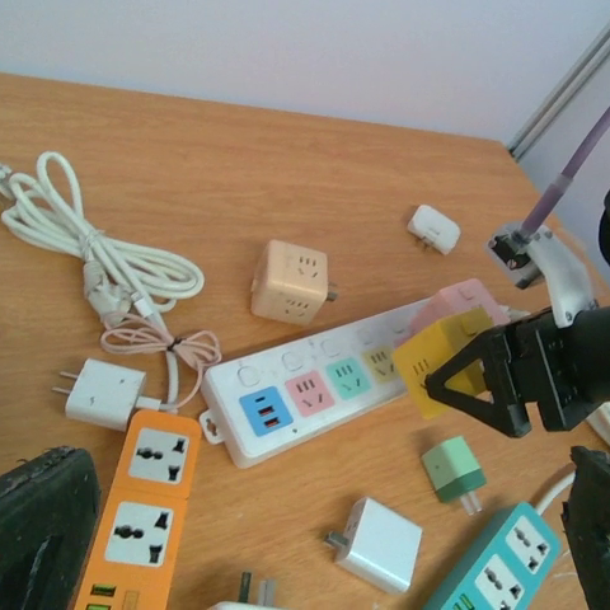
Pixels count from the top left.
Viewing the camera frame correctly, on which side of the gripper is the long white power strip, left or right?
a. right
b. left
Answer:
b. left
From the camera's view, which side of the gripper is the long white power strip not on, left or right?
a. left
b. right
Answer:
b. right
